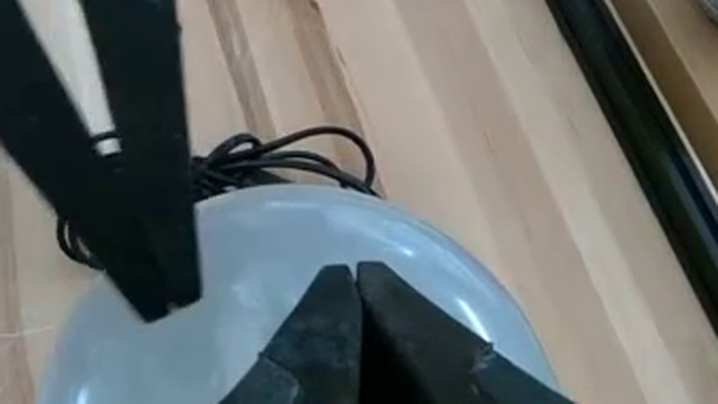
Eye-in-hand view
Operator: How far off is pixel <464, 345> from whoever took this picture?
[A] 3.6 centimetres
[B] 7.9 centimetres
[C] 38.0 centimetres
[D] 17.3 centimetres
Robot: B
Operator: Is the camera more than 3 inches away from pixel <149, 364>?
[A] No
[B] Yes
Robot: B
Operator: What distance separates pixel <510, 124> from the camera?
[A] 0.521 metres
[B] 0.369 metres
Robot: B
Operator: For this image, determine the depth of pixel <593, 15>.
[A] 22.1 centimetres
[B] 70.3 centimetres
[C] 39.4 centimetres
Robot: C
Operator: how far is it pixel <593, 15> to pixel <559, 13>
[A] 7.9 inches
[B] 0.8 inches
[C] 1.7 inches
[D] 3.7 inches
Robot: B
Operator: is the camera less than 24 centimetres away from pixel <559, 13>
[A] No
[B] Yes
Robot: A
